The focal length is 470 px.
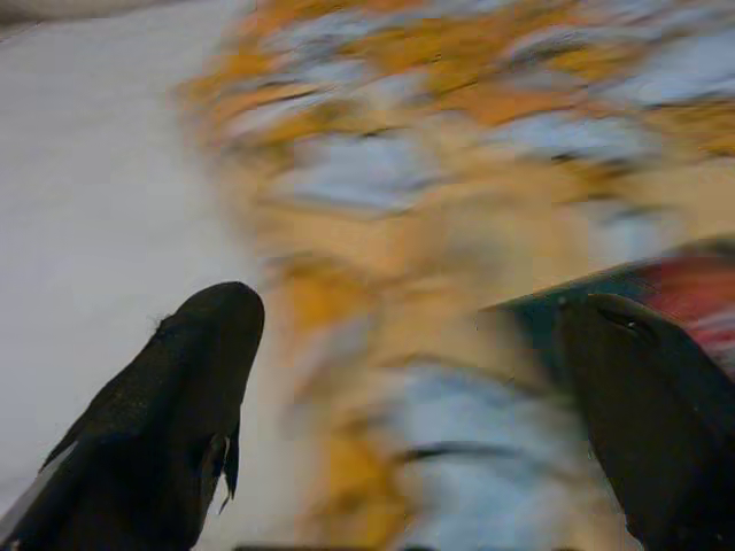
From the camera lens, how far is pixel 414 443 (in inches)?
9.66

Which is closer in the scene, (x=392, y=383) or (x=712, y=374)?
(x=712, y=374)

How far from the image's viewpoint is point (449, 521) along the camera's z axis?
22.4cm

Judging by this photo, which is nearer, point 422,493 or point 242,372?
point 242,372

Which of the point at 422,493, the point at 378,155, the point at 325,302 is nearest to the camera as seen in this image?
the point at 422,493

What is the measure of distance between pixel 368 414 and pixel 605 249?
23.5 centimetres

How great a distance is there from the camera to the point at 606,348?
0.273ft

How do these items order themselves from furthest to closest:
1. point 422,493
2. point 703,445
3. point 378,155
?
1. point 378,155
2. point 422,493
3. point 703,445

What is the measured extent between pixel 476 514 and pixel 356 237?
0.204 metres

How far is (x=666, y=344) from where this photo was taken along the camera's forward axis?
7.3 centimetres

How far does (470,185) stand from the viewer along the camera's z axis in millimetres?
389

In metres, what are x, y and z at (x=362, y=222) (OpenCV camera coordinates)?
(-0.010, -0.044, 0.372)

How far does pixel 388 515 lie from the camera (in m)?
0.234

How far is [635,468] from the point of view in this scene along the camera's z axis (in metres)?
0.074

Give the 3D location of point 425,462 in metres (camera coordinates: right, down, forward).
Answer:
(0.026, 0.095, 0.238)

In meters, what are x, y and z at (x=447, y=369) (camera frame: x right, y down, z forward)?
(0.042, 0.054, 0.272)

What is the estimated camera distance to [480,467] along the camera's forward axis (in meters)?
0.236

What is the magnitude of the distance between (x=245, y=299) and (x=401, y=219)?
280mm

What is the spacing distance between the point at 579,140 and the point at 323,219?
0.283 meters

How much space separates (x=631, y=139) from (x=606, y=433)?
47.4 cm

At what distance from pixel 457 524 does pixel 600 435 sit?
0.166 meters

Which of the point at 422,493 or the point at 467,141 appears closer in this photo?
the point at 422,493

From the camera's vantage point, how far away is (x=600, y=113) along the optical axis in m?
0.506
